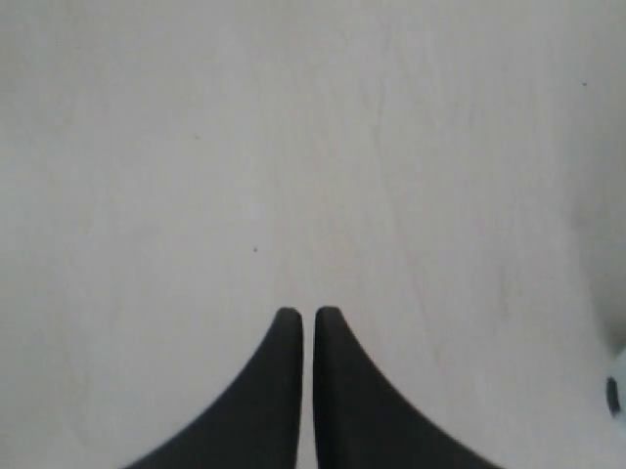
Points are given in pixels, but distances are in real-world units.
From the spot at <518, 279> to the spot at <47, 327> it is 17.3 cm.
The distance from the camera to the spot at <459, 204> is 14.8 cm.
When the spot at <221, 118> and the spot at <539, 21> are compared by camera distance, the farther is the spot at <221, 118>.
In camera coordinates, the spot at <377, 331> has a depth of 15.9 cm.
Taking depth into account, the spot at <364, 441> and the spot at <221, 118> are 12.2 cm apart.
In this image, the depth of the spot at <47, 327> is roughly 19.0 cm.
